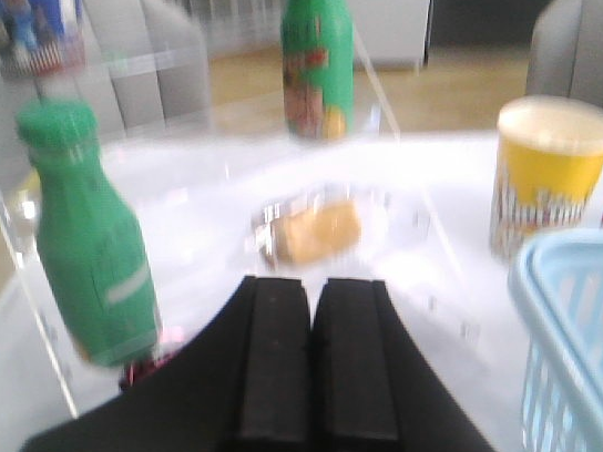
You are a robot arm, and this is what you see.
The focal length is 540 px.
The surface at (262, 308) from the surface at (126, 102), distance?
1. 132.1 centimetres 2. 276.5 centimetres 3. 30.2 centimetres 4. 63.1 centimetres
-> 1
The surface at (103, 397) from the surface at (58, 137), distance?
1. 30.7 centimetres 2. 15.1 centimetres
-> 1
The surface at (540, 401) from the surface at (566, 348), distance?
1. 55.9 centimetres 2. 18.6 centimetres 3. 10.8 centimetres 4. 32.3 centimetres
-> 3
Camera distance of the surface at (58, 137)?
1. 31.2 centimetres 2. 46.3 centimetres
-> 1
camera to the surface at (540, 401) distance pls
1. 28.3 centimetres 2. 40.2 centimetres
-> 2
Of the surface at (566, 348) and the surface at (262, 308), which one is farther from the camera?
1. the surface at (262, 308) 2. the surface at (566, 348)
-> 2
